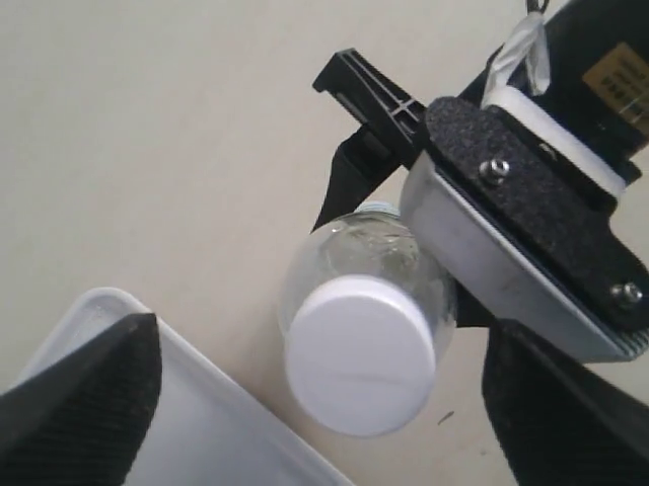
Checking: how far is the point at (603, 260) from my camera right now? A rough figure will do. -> 13 cm
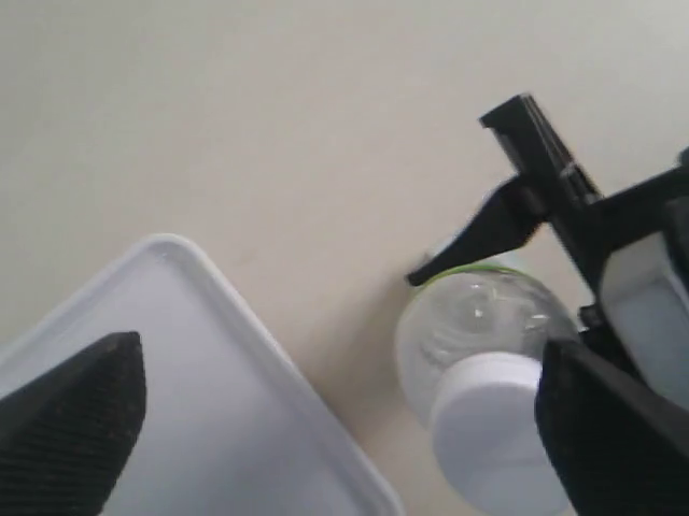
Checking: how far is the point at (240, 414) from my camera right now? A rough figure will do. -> 37 cm
